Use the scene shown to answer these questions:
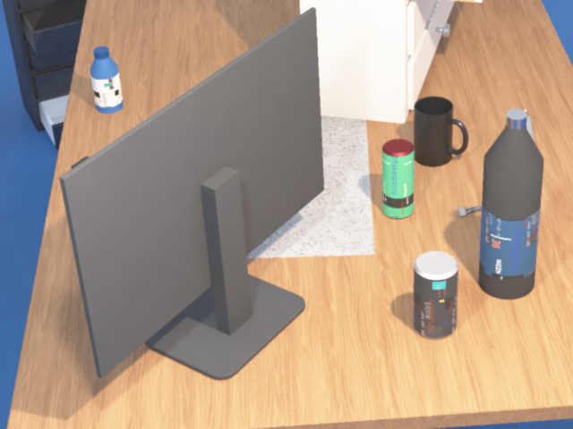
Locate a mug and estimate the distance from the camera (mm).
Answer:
[435, 131], 2233 mm

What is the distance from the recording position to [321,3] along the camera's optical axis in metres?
2.301

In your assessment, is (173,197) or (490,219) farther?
(490,219)

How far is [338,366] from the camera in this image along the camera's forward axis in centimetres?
186.1

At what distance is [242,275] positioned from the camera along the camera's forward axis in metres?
1.889

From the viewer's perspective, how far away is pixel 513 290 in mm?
1954

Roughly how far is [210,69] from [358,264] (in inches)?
28.82

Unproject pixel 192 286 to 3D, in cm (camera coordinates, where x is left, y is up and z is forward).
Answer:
(13.6, -10.5, 183.8)

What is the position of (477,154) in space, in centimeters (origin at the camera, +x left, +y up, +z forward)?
(-34.9, 11.0, 230.4)

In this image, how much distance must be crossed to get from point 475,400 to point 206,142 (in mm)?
528

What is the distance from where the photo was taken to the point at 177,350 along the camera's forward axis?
1.894 meters

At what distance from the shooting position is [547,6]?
4109 mm

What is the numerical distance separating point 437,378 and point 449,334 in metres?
0.094

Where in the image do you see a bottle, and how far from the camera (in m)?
(510, 211), 1.866 m

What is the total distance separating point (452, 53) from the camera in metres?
2.618

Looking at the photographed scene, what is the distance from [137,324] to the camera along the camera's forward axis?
175.4cm

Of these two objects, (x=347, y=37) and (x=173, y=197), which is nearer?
(x=173, y=197)

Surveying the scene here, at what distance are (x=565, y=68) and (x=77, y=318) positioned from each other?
114.7 cm

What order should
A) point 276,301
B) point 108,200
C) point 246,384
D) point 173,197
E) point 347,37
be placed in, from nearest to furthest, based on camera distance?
1. point 108,200
2. point 173,197
3. point 246,384
4. point 276,301
5. point 347,37
